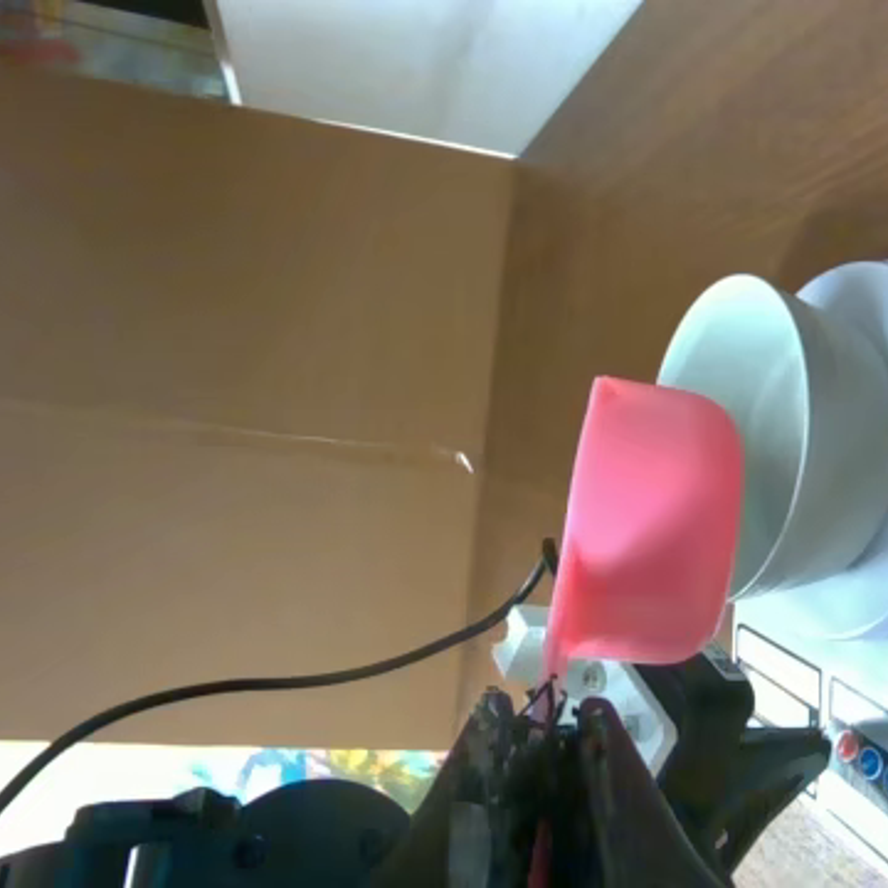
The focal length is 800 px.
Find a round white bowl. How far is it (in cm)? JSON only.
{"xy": [827, 457], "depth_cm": 24.3}
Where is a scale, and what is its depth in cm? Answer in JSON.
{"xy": [881, 649], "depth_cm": 28.6}
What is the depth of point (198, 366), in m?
1.00
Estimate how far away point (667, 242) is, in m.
0.57
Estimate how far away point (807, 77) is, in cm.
41.7
